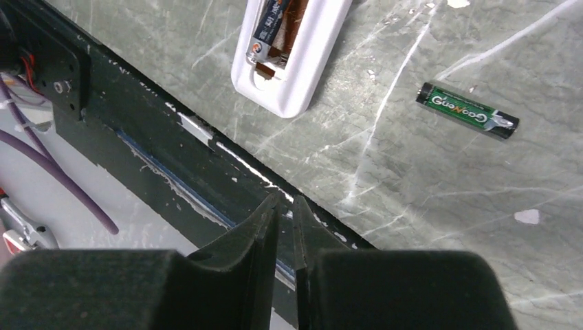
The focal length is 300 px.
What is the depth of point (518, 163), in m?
0.137
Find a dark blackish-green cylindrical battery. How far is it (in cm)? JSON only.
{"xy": [478, 115], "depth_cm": 12.9}
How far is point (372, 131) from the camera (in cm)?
16.3
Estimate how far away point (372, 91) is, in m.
0.155
